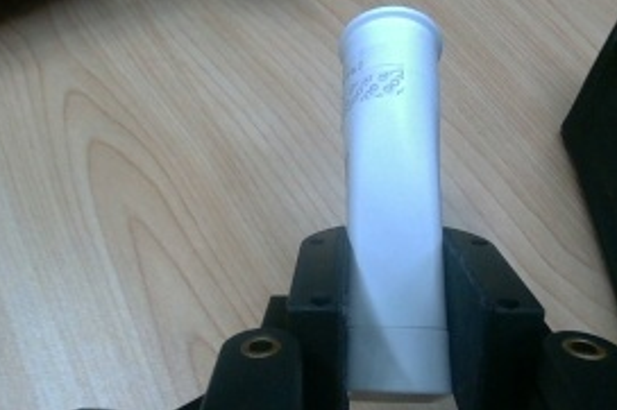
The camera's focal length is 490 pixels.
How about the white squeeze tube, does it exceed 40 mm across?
Nope
